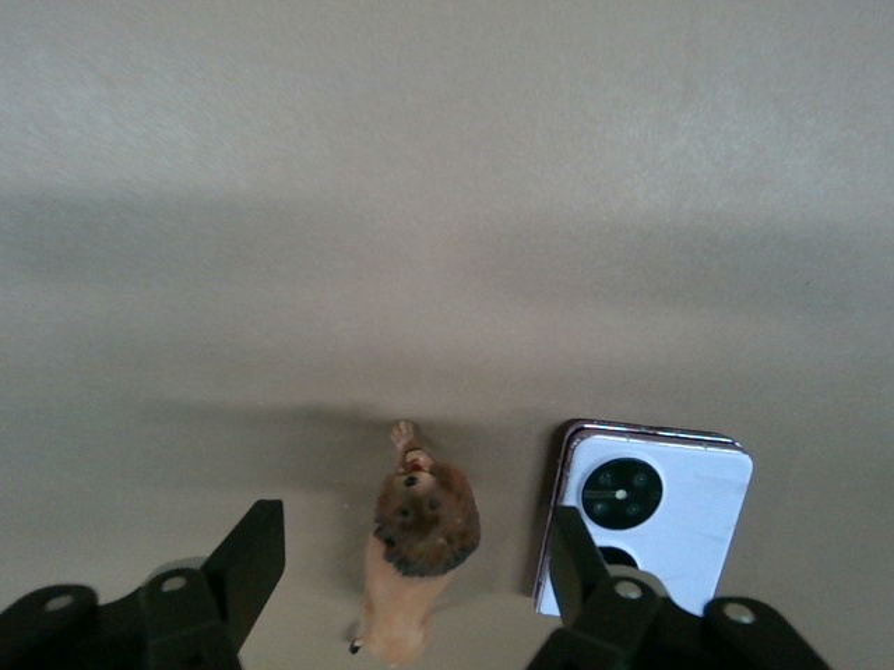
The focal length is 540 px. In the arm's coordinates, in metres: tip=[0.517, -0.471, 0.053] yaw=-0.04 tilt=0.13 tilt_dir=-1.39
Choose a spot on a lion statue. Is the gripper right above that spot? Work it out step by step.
Lion statue: at (405, 607)
Spot straight below the gripper: (417, 545)
Gap right in the picture ≈ -0.005 m
Gap up in the picture ≈ -0.028 m
Picture right, in the arm's axes = (cos(yaw), sin(yaw)) = (cos(-0.04), sin(-0.04)) = (0.999, -0.040)
Picture up, in the arm's axes = (-sin(yaw), cos(yaw)) = (0.040, 0.999)
Move = gap right × picture right + gap up × picture up = -0.005 × (0.999, -0.040) + (-0.028) × (0.040, 0.999) = (-0.006, -0.028) m
Target = tip + move = (0.517, -0.471) + (-0.006, -0.028) = (0.511, -0.499) m
Length of the move = √((-0.006)² + (-0.028)²) = 0.029 m
Lined up (within 0.02 m)? 0.029 ≥ 0.02, so no
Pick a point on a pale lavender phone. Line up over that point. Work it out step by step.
Pale lavender phone: at (657, 518)
Spot straight below the gripper: (417, 545)
Gap right in the picture ≈ 0.092 m
Gap up in the picture ≈ -0.019 m (measured in the arm's xy plane; from this camera angle, the point appears above the landing spot)
Picture right, in the arm's axes = (cos(yaw), sin(yaw)) = (cos(-0.04), sin(-0.04)) = (0.999, -0.040)
Picture up, in the arm's axes = (-sin(yaw), cos(yaw)) = (0.040, 0.999)
Move = gap right × picture right + gap up × picture up = 0.092 × (0.999, -0.040) + (-0.019) × (0.040, 0.999) = (0.091, -0.023) m
Target = tip + move = (0.517, -0.471) + (0.091, -0.023) = (0.608, -0.494) m
Length of the move = √(0.091² + (-0.023)²) = 0.094 m
Lined up already (within 0.02 m)? 0.094 ≥ 0.02, so no
